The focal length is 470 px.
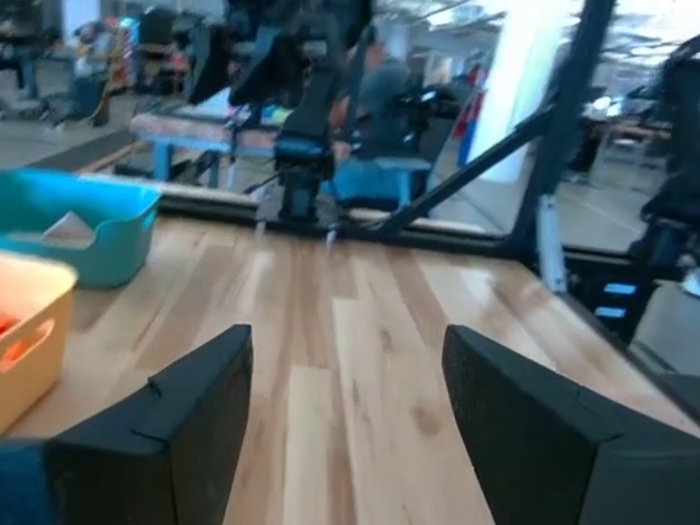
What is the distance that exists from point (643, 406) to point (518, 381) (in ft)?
1.496

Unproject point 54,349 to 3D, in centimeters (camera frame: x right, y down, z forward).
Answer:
(-20.3, 5.9, 30.7)

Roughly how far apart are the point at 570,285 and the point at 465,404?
0.787 meters

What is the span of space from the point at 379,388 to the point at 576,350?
0.831ft

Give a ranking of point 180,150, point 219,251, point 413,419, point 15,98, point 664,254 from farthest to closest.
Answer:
point 15,98 → point 180,150 → point 664,254 → point 219,251 → point 413,419

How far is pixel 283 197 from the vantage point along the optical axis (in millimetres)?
735

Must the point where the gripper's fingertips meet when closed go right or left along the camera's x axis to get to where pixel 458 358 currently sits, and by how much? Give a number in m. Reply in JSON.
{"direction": "right", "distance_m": 0.021}

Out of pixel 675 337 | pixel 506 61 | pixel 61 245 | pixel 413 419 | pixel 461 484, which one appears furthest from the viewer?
pixel 506 61

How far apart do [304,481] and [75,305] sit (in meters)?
0.287

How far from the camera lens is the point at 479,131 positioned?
12.921 feet

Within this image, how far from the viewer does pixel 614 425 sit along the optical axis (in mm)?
67

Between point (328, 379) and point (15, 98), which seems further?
point (15, 98)

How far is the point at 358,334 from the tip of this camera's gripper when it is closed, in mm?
374

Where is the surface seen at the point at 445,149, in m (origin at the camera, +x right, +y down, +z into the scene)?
(0.379, -0.455, 1.937)

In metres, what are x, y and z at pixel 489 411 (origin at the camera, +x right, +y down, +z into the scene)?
(0.025, 0.027, 0.088)

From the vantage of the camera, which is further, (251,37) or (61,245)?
(251,37)

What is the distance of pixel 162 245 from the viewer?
59.6 cm

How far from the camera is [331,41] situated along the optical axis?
0.448 metres

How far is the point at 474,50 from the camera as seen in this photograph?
11.980 ft

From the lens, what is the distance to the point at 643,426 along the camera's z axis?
6.7 cm

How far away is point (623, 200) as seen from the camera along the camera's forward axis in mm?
4173

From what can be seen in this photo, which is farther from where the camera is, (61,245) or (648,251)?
(648,251)

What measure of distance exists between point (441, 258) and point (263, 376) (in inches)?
16.20

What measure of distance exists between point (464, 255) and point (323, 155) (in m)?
0.276

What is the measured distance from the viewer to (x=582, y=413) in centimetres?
7.0

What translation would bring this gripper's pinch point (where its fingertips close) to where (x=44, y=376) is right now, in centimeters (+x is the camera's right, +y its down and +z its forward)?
(-21.0, 5.8, 19.4)

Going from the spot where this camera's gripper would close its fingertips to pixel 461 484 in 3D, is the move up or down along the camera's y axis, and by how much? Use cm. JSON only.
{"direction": "down", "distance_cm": 12.9}
